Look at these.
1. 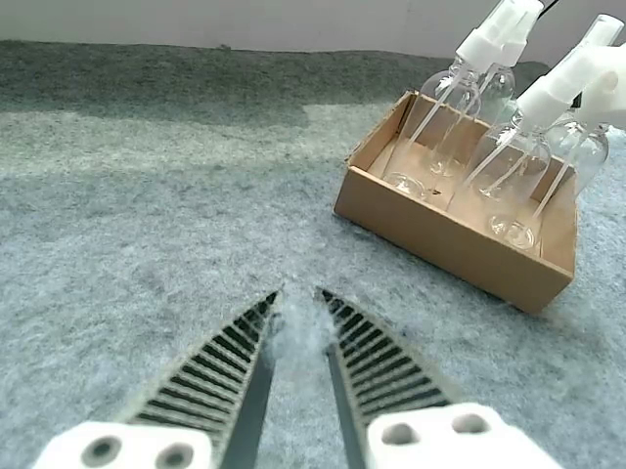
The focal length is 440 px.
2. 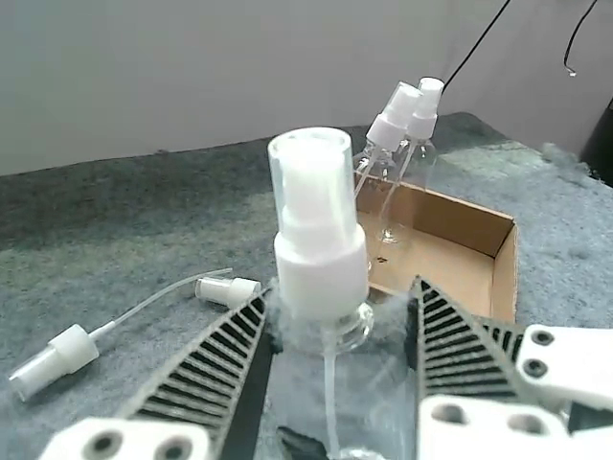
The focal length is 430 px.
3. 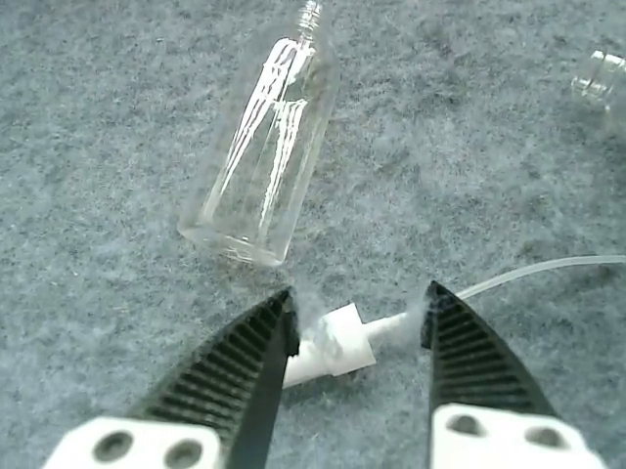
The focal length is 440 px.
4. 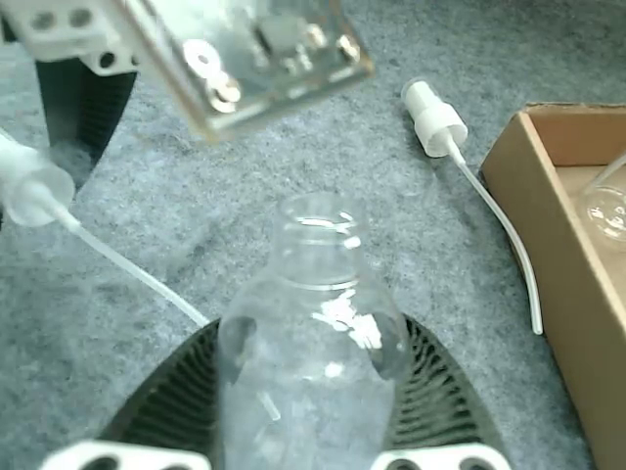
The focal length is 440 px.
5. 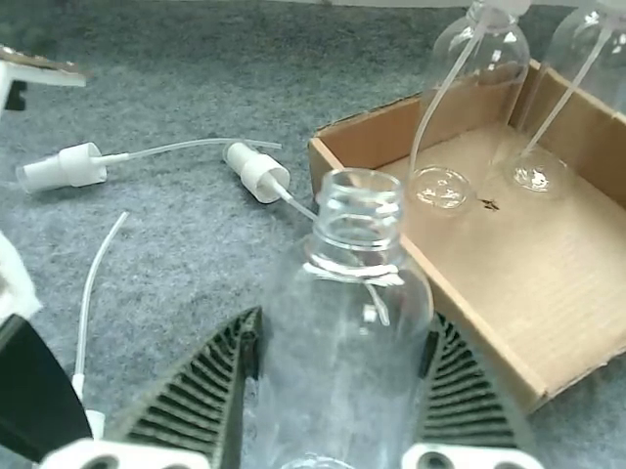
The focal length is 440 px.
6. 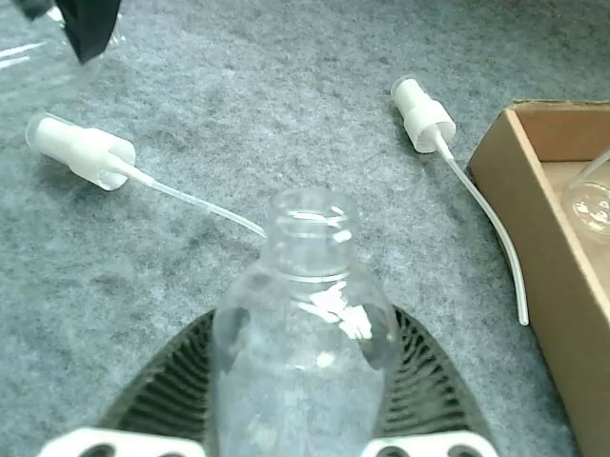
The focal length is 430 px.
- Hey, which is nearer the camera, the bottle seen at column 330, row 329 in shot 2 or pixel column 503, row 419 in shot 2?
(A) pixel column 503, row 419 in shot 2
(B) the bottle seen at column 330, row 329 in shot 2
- A
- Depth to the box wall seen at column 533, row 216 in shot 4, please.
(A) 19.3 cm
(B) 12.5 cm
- A
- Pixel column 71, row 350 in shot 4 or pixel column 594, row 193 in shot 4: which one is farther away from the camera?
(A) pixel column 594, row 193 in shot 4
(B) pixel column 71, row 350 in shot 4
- A
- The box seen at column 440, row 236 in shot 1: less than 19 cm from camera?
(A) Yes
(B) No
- B
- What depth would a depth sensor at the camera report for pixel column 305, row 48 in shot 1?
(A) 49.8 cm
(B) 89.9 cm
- A
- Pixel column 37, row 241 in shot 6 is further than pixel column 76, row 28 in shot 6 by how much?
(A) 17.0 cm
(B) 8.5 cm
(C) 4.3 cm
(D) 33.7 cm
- C
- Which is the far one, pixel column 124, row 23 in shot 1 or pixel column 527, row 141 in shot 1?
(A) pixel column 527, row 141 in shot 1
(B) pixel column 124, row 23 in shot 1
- B
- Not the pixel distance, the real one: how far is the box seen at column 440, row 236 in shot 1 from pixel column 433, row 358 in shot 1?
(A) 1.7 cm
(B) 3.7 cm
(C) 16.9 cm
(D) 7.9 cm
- D
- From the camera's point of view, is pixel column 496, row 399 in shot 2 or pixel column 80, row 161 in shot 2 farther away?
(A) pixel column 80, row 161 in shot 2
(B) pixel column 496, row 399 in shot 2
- A
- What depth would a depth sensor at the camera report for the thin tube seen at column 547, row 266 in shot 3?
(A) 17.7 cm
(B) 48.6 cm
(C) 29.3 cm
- A
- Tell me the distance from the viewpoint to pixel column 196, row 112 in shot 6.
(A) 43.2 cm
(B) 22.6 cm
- B
